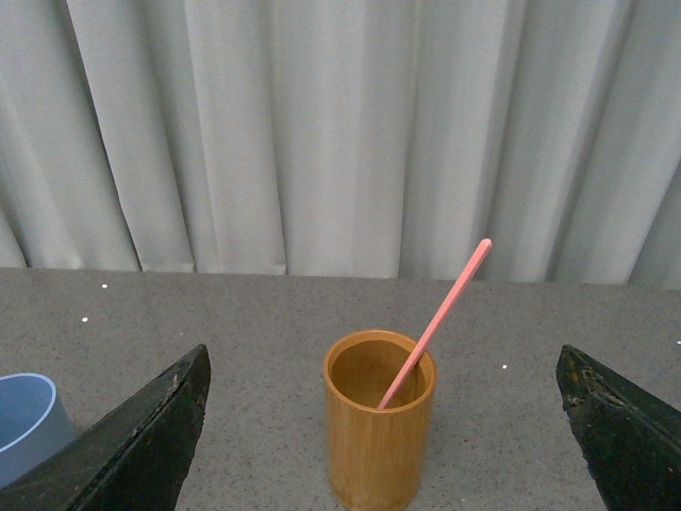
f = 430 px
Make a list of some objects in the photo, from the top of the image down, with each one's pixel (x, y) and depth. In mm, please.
1. gray curtain: [389, 137]; 536 mm
2. pink stick: [484, 246]; 282 mm
3. blue cup: [30, 455]; 287 mm
4. orange wooden cup: [375, 456]; 297 mm

